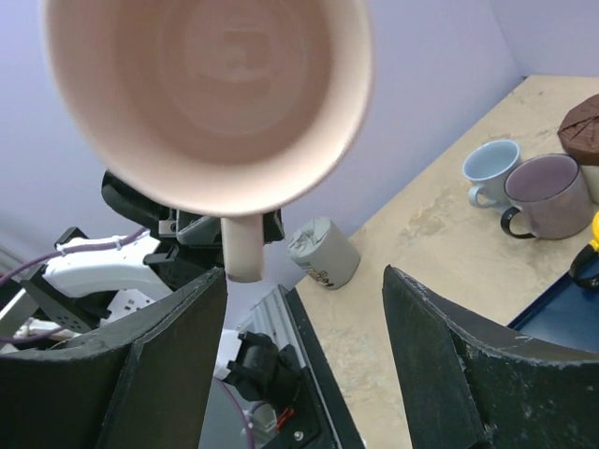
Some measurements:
The forward offset of the dark blue tray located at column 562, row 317 from the gripper's fingertips along the gripper's axis is 12cm.
The side offset from the fingertips to the dark blue tray works out to 31cm right.
Projected onto the approach axis, the distance from the fingertips to the pale pink mug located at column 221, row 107 comes to 5cm.
The off-center distance of the pale pink mug from the gripper centerline is 3cm left.
